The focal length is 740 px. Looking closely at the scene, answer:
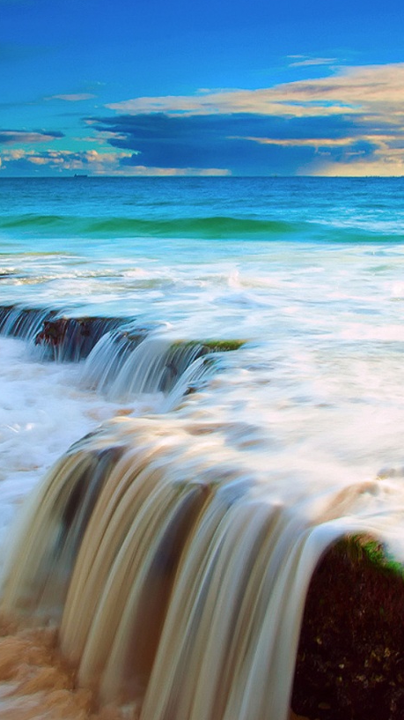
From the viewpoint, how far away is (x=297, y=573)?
2637mm

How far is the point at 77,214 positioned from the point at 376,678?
3601cm

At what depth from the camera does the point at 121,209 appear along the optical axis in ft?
134

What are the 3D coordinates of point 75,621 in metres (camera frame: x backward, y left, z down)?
(-3.24, 0.55, 1.12)

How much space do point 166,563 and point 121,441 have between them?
2.75 ft

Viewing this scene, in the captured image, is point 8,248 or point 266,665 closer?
point 266,665

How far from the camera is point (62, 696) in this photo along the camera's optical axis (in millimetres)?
2955

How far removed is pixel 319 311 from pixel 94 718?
577 cm

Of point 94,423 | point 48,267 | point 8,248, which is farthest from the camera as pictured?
point 8,248

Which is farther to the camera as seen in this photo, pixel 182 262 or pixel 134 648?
pixel 182 262

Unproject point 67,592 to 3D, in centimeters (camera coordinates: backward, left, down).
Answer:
(-340, 61, 105)

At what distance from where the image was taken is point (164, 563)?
304 cm

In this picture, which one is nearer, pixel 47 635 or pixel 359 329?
pixel 47 635

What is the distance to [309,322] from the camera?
7280mm

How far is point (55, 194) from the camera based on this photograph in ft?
198

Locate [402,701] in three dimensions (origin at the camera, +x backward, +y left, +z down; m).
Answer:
(-2.39, -0.63, 1.07)

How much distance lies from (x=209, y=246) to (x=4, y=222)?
1405cm

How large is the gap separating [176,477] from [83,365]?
173 inches

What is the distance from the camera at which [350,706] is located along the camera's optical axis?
8.24 feet

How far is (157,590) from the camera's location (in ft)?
9.93

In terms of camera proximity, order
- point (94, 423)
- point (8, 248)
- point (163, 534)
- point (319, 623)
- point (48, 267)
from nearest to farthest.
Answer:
point (319, 623) < point (163, 534) < point (94, 423) < point (48, 267) < point (8, 248)

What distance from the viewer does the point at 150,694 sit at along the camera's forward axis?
9.27 feet

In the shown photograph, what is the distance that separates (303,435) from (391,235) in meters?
21.9
